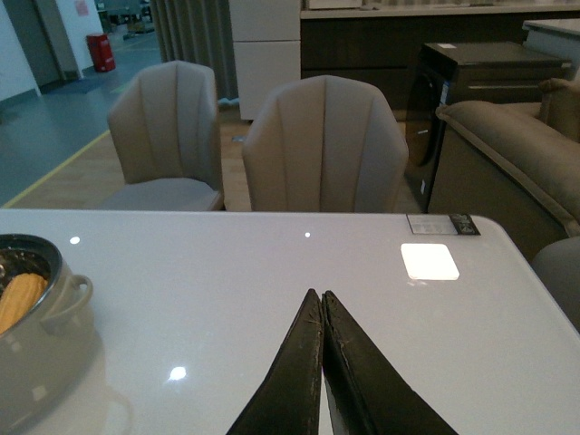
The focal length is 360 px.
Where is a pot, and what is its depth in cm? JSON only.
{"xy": [45, 348], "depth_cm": 39.1}
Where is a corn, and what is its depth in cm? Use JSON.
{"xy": [24, 289], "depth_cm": 45.4}
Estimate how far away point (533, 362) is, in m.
0.490
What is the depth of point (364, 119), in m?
0.987
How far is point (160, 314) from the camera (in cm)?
56.1
